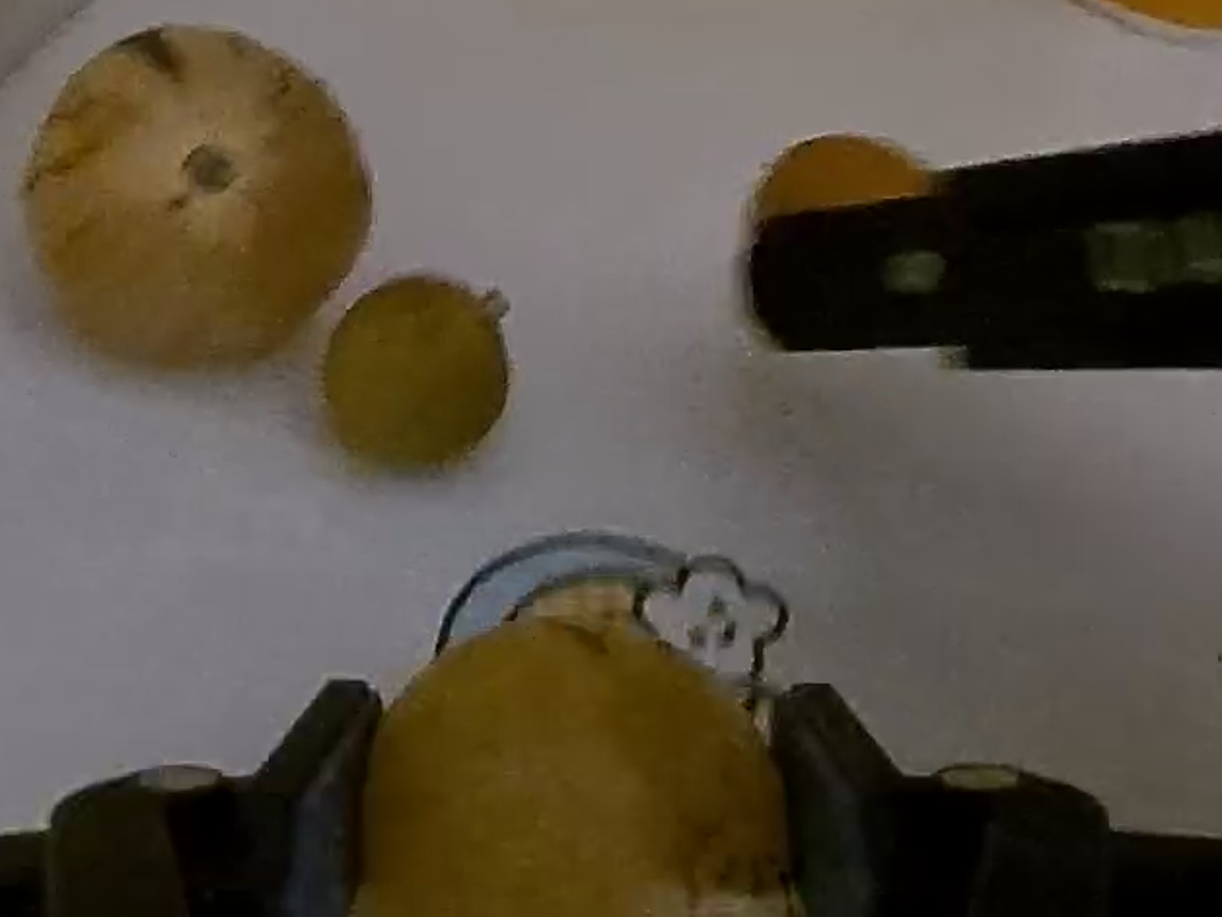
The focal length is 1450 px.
Input: If the robot must push one through a tight opening, which is the riskier choice, the small brown fruit at (419, 365) or the tan round melon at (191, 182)?
Options: the tan round melon | the small brown fruit
Output: the tan round melon
Input: If a zoomed-in crop is centered on the tan round melon and I want it on the small brown fruit at (419, 365) instead, which way do I slide the crop, left or right?
Options: right | left
Output: right
Input: If detections are sorted by top-left-origin y in ascending order, which comes first, the small brown fruit at (419, 365) or the tan round melon?
Options: the tan round melon | the small brown fruit
Output: the tan round melon
Input: If the arm reached for the image centre instead of the tan round melon, which way would it need to shift to reach the tan round melon, left or right?
Options: left | right
Output: left
Input: At the same range, which of the small brown fruit at (419, 365) or the tan round melon would return fewer points to a depth camera?
Options: the small brown fruit | the tan round melon
Output: the small brown fruit
Input: If this photo were printed and then turned round through a half circle, which side would the small brown fruit at (419, 365) be on, left or right?
Options: left | right
Output: right
